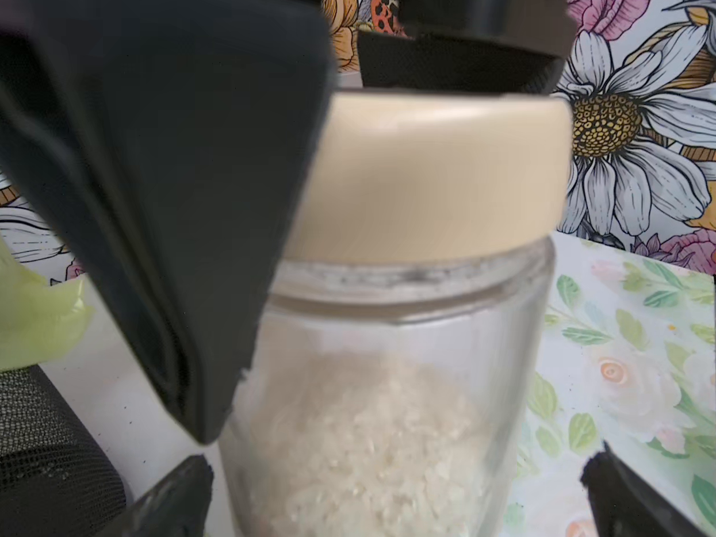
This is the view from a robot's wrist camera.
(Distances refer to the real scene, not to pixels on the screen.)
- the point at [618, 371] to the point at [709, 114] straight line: 29.8 cm
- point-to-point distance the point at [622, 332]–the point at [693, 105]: 26.0 cm
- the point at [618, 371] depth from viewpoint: 34.6 cm
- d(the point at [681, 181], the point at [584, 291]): 19.4 cm
